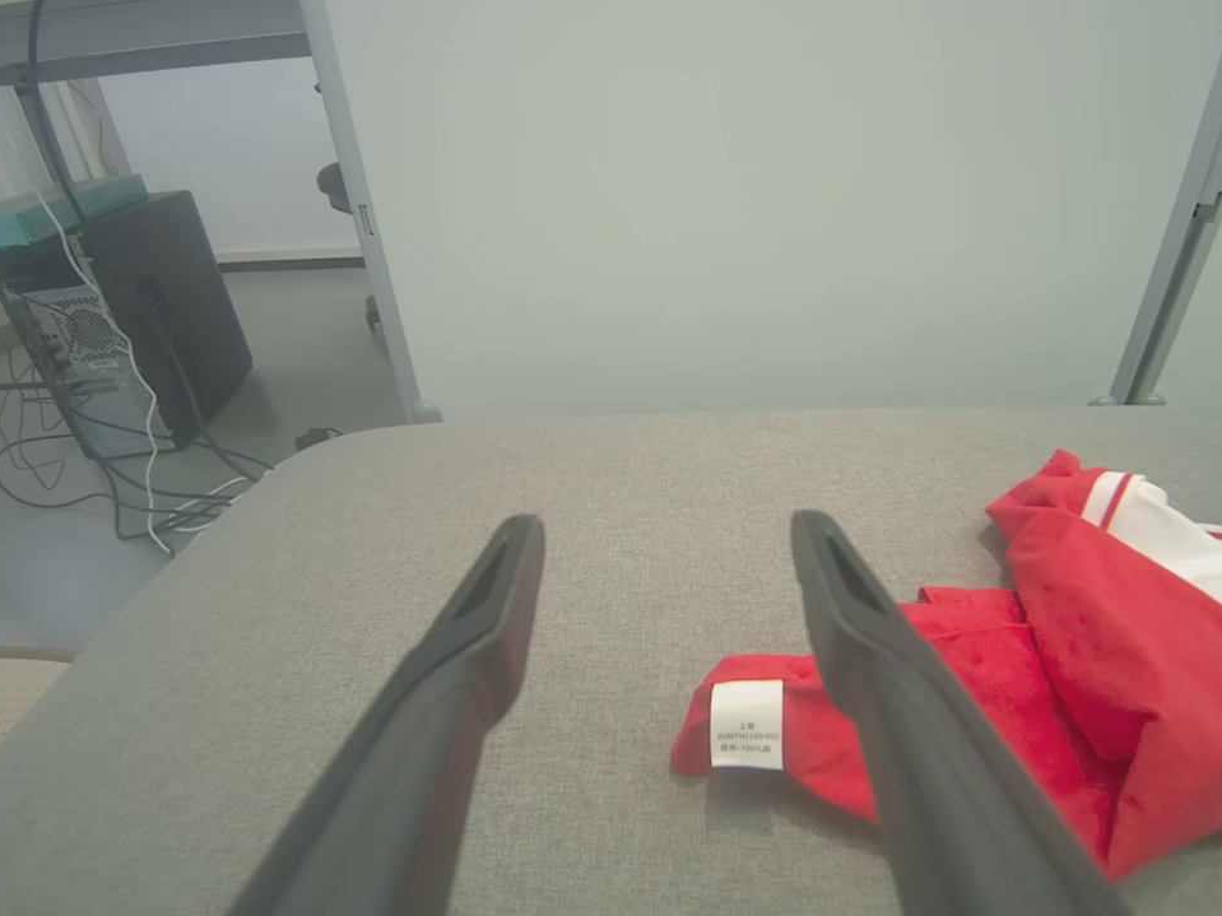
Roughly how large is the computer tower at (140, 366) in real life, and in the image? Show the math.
True size ≈ 45.1 cm
Opposite edges: (86, 222), (170, 446)
Size in the image = √((170 − 86)² + (446 − 222)²) = 239 px
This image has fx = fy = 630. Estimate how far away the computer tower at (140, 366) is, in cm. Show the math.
Depth = focal length × true size / size in the image = 630 × 45.1 / 239 = 118.9 cm
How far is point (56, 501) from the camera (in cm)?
120.0
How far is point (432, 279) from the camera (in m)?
0.806
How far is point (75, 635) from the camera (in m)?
0.894
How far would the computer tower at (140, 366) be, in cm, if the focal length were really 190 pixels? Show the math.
Depth = focal length × true size / size in the image = 190 × 45.1 / 239 = 35.9 cm
